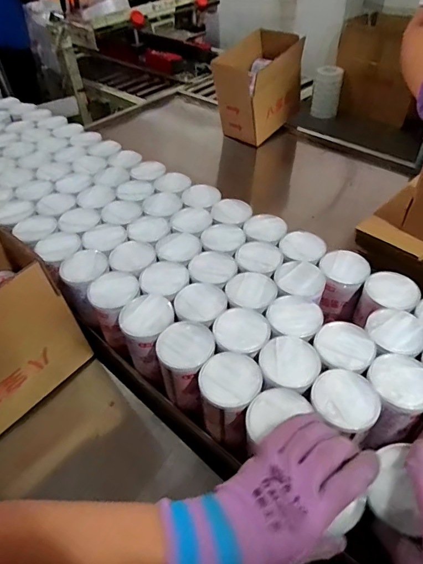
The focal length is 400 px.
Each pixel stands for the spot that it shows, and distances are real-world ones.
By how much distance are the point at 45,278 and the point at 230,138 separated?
0.740 meters

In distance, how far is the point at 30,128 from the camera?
83.3cm

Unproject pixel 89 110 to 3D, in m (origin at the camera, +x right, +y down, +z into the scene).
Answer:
(-0.543, -0.765, 1.774)

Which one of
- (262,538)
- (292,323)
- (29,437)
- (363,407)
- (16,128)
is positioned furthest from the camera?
(16,128)

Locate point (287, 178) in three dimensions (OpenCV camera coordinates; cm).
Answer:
(23.4, -31.8, 122.2)

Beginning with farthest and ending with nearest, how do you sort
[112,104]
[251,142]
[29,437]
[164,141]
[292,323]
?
[112,104], [164,141], [251,142], [29,437], [292,323]

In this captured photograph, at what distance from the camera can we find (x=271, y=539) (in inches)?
10.88

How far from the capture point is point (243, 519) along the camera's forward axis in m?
0.287

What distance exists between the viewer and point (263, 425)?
37.2cm

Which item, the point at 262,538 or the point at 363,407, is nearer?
the point at 262,538

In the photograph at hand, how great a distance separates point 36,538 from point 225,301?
0.299 meters

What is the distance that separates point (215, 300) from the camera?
0.487 meters

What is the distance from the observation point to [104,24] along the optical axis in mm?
1506

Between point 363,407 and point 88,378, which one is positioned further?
point 88,378

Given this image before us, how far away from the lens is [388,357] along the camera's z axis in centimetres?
42.0

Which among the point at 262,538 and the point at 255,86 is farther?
the point at 255,86

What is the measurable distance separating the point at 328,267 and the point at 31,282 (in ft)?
1.204

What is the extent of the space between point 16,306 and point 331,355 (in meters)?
0.354

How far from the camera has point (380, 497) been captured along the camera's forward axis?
31.8cm

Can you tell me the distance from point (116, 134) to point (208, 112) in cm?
35.7

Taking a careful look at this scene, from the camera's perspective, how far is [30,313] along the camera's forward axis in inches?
18.40

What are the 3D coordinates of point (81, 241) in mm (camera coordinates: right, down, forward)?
(-188, -59, 571)

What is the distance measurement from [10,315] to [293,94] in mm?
895
